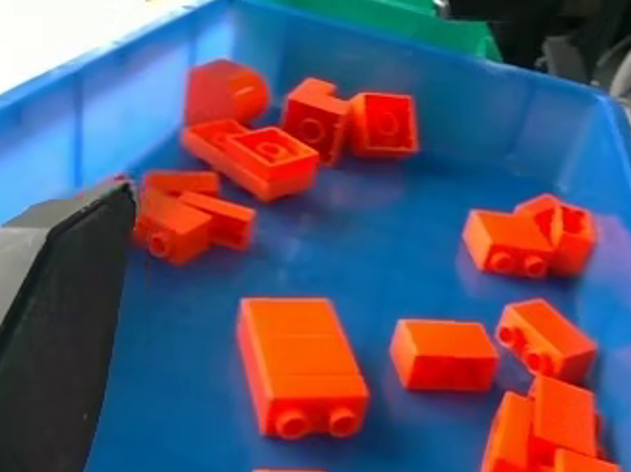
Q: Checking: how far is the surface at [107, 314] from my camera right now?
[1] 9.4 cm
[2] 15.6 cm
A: [1] 9.4 cm
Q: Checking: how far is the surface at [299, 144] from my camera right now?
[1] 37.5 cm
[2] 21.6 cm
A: [1] 37.5 cm
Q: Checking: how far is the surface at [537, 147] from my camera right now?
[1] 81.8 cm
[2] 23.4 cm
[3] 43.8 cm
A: [3] 43.8 cm
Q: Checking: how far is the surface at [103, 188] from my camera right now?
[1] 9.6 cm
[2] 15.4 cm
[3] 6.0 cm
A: [1] 9.6 cm
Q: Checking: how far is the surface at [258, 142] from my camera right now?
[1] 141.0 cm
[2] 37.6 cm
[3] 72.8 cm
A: [2] 37.6 cm
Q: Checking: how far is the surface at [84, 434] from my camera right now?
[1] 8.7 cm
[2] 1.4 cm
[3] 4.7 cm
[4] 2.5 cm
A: [1] 8.7 cm
